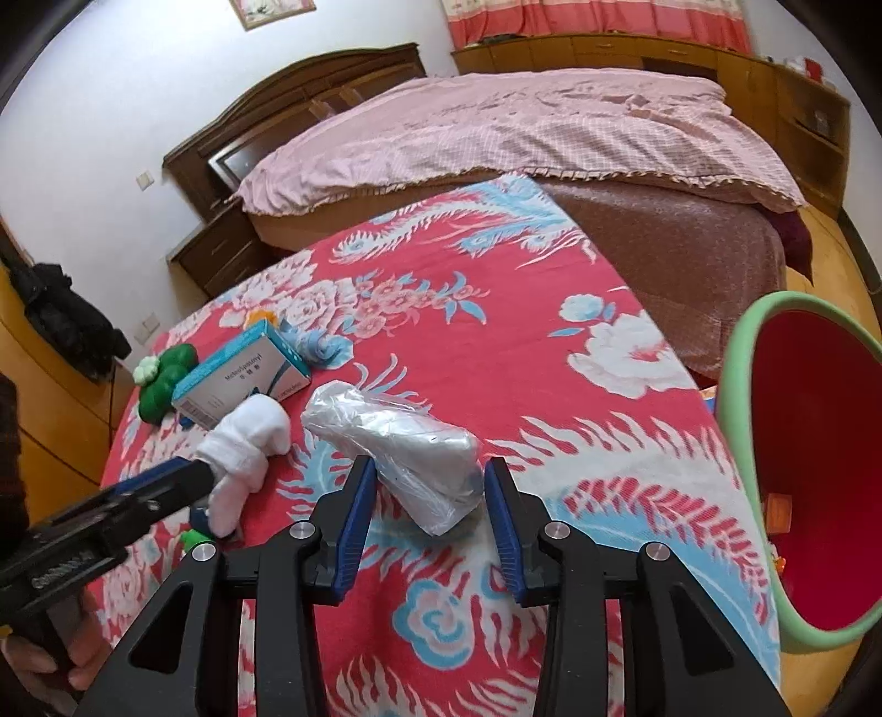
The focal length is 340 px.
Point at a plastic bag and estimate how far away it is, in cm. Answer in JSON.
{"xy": [427, 459], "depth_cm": 10.7}
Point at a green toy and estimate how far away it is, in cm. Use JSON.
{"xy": [157, 376], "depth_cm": 26.6}
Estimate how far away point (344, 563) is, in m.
0.07
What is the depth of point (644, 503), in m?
0.11
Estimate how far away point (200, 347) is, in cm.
31.6
